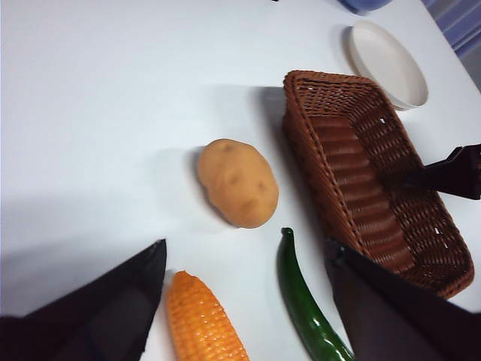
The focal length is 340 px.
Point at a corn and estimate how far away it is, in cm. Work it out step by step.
Location: (203, 320)
Edge pixels: (170, 336), (224, 310)
Span in pixels = sqrt((224 - 170)**2 + (336 - 310)**2) = 60 px
Real span ~ 4.3 cm
Distance from the camera = focal length * real span / span in pixels = 340 * 4.3 / 60 = 24.4 cm
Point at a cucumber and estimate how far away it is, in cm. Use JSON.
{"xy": [304, 301], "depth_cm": 31.8}
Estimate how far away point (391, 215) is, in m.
0.463
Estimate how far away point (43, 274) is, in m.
0.252
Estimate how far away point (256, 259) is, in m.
0.346
